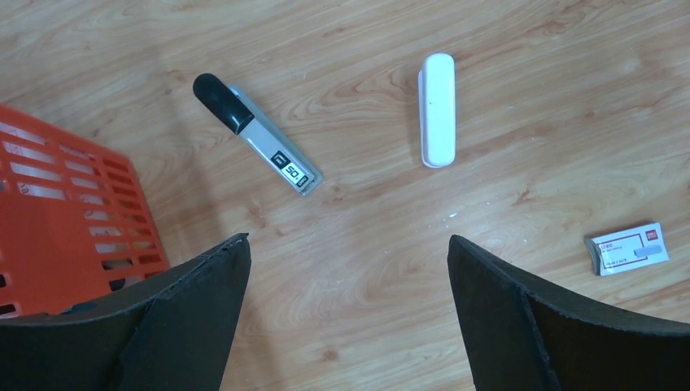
With respect to the fingers, the red basket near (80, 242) is located on the left.
Measured against the claw, the red-and-white box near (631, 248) lies right.
The remaining forward travel before the fingers are even with the red basket is 2.3 inches.
The remaining forward travel before the fingers are even with the red-and-white box is 3.9 inches.
